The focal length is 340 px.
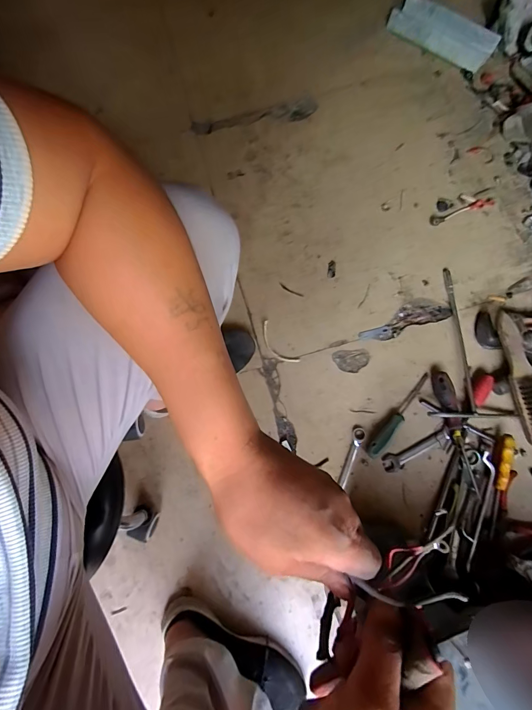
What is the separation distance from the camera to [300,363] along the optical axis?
693 mm

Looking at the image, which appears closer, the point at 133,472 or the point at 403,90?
the point at 133,472

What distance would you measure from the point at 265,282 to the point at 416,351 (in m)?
0.332

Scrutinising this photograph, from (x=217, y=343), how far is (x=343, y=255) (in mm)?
593

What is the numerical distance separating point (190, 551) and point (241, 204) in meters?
0.704

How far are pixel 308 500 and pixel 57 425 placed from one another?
0.796 feet

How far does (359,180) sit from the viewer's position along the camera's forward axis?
2.493ft

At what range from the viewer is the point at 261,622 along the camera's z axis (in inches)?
23.84

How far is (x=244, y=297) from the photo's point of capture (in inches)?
28.09

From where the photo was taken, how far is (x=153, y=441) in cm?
65.8

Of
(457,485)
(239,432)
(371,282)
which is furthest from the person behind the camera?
(371,282)

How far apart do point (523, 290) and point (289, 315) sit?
481 millimetres

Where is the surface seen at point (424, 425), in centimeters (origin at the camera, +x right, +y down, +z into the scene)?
(29.6, 13.1, 66.7)

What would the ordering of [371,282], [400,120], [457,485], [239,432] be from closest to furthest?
[239,432]
[457,485]
[371,282]
[400,120]

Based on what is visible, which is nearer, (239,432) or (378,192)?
(239,432)

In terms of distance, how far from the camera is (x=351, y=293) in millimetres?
721

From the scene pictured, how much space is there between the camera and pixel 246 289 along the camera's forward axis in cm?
71.4

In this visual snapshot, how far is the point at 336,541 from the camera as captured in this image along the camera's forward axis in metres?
0.209

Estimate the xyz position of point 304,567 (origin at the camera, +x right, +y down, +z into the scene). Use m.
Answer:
(0.023, 0.131, 0.219)

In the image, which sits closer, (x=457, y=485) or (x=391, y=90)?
(x=457, y=485)

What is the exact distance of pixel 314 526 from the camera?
8.15 inches

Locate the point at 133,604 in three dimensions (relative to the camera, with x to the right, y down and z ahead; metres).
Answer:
(-0.236, 0.443, 0.617)

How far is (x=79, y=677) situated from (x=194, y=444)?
293 millimetres
